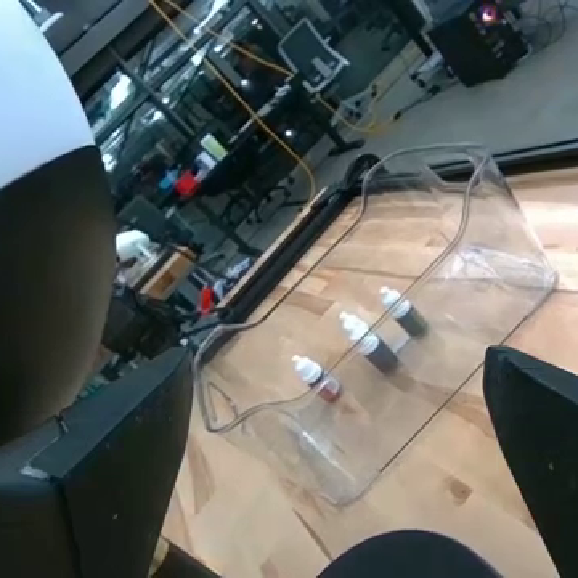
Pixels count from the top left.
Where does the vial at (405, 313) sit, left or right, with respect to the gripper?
Right, as far as I can tell.

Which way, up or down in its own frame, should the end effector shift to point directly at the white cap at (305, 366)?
Go down.

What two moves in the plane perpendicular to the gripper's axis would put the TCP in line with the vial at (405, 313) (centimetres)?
Go 7.3 centimetres right and 11.4 centimetres down.

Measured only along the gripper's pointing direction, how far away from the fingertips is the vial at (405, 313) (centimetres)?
Looks like 29.4 centimetres.

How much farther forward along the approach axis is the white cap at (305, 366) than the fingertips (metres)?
About 0.299 metres along the axis.

